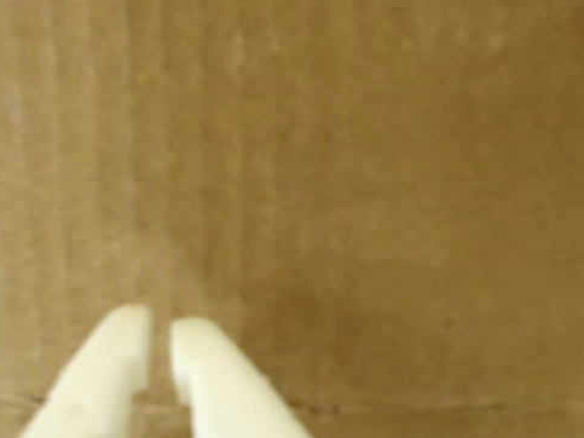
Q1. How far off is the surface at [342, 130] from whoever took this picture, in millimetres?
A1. 117 millimetres

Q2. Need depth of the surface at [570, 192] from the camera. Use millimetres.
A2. 120 millimetres

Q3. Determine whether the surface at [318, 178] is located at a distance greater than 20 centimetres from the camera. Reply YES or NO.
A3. NO

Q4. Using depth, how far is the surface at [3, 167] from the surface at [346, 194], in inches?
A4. 1.6 inches

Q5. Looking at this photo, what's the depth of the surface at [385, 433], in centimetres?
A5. 13.3 centimetres

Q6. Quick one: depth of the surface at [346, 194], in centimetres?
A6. 12.0 centimetres

